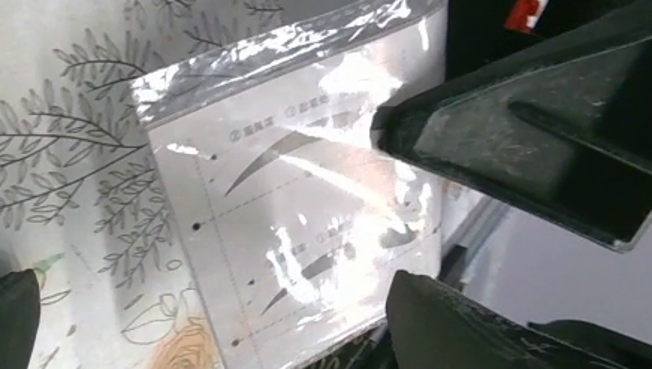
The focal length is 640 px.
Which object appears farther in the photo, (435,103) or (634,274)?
(634,274)

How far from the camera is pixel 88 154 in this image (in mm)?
150

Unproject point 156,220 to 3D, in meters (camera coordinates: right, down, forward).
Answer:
(-0.049, 0.010, 0.181)

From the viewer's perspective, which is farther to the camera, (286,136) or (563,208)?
(563,208)

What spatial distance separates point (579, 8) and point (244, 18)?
12.6 cm

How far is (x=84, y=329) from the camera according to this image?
0.543ft

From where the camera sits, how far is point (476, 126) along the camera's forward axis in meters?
0.176

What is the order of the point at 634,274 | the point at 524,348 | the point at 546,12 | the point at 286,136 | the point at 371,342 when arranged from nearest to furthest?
the point at 524,348 → the point at 286,136 → the point at 546,12 → the point at 371,342 → the point at 634,274

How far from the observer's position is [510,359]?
9.6 centimetres

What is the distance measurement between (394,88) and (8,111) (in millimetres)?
94

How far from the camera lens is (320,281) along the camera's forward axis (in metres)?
0.178

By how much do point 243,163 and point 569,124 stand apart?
0.092 metres

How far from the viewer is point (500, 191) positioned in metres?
0.184

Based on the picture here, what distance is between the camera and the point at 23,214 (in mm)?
136

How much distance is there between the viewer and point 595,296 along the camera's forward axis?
29.80 inches

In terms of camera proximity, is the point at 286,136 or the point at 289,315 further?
the point at 289,315

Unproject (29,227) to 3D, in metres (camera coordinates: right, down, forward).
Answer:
(-0.068, 0.010, 0.139)

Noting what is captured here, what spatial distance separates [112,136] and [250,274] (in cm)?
4.9

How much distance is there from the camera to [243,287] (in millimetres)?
163

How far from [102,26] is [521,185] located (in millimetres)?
120

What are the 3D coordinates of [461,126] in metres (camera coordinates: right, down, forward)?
(0.034, -0.015, 0.174)

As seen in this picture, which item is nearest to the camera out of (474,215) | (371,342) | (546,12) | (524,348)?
(524,348)

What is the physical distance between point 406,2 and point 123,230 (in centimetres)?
9.4
